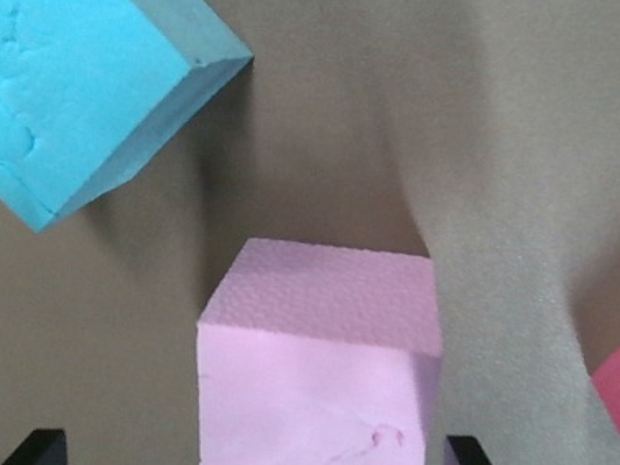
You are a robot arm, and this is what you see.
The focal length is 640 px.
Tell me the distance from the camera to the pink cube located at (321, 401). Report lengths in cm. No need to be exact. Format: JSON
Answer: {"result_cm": 16}
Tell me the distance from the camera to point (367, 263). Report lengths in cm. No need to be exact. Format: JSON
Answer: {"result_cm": 20}
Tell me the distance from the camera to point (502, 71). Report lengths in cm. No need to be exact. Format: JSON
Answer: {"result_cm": 18}
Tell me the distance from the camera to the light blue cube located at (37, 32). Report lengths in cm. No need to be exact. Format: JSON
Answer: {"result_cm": 14}
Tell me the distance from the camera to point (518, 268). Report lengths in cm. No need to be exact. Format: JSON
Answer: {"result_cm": 20}
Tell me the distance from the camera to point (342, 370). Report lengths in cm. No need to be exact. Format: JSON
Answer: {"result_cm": 15}
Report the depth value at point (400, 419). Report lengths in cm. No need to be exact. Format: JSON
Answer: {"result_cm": 16}
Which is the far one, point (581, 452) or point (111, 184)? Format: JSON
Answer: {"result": "point (581, 452)"}
